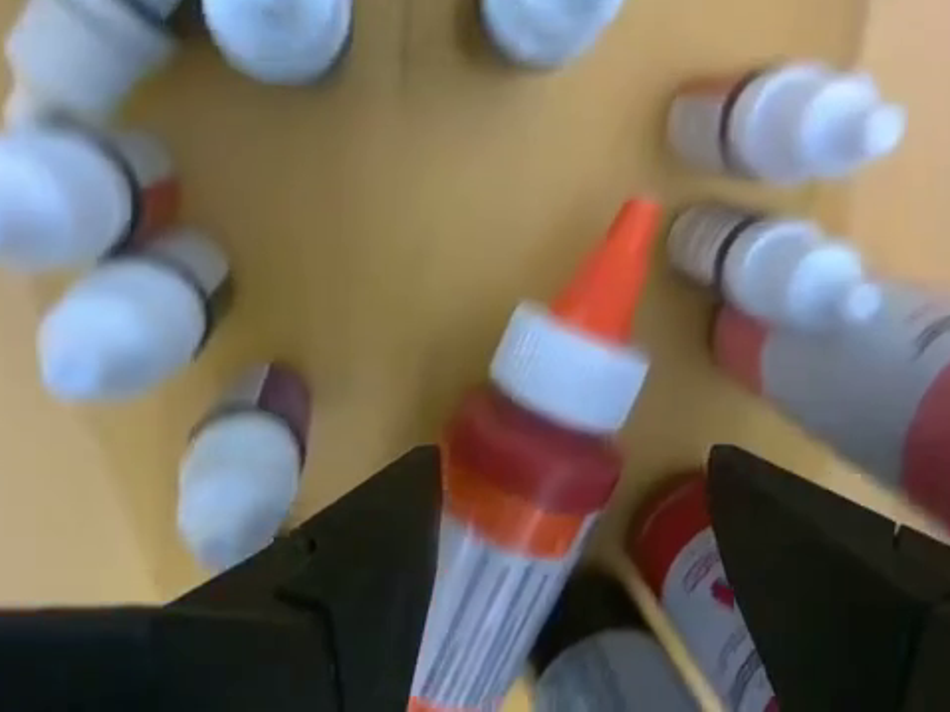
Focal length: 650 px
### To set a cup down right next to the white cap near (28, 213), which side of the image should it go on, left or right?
Left

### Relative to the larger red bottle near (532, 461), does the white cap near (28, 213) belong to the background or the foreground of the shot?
The foreground

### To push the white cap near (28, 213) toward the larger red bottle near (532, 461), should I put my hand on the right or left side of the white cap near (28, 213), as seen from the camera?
Left

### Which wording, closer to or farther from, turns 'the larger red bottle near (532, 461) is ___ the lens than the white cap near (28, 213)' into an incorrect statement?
Closer to

